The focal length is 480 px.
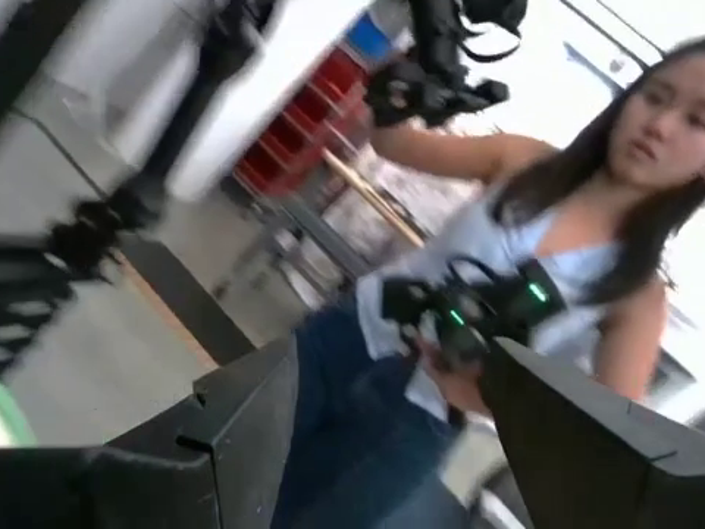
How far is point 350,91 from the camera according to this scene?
3.003 metres

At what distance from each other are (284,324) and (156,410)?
109.3 cm

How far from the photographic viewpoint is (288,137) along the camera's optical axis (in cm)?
312.7

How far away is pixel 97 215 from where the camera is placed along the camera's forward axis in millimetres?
577

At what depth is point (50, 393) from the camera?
128.5 cm

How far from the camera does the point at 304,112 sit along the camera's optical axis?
3.088m

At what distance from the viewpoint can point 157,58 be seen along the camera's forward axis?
2.588 metres

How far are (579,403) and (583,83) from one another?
9.973ft

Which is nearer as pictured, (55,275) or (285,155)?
(55,275)

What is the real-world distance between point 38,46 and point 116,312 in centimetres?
157.8

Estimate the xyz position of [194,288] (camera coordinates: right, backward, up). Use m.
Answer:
(-0.744, -2.217, -0.114)

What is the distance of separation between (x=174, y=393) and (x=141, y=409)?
16.5cm

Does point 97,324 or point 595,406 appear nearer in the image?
point 595,406

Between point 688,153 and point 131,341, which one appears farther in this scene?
point 131,341

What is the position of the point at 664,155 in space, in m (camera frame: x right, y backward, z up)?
(0.432, -0.664, 0.152)

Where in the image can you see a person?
(558, 221)

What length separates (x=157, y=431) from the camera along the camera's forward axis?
0.196ft

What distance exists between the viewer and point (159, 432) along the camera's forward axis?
0.059 meters
